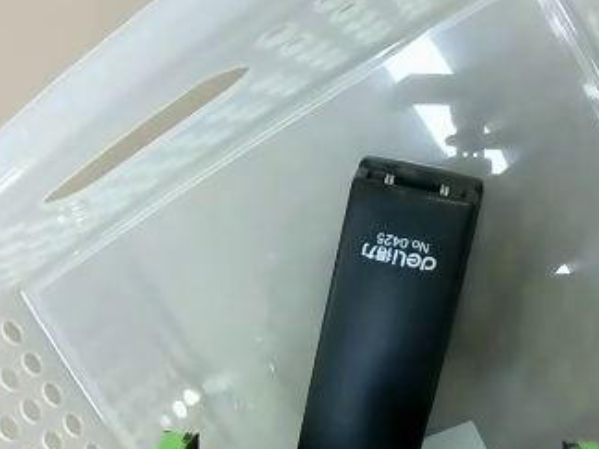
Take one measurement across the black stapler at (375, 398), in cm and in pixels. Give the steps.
True size: about 3.0 cm
Edge pixels: (309, 385), (429, 410)
Size in the image = sqrt((429 - 309)^2 + (410 - 385)^2) = 123 px
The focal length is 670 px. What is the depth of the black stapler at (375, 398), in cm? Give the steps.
Depth = focal length * true size / size in the image = 670 * 3.0 / 123 = 16.3 cm
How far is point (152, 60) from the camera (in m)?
0.106
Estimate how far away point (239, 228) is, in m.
0.190
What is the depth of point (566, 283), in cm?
17.7
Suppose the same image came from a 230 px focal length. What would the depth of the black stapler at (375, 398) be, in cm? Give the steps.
Depth = focal length * true size / size in the image = 230 * 3.0 / 123 = 5.6 cm
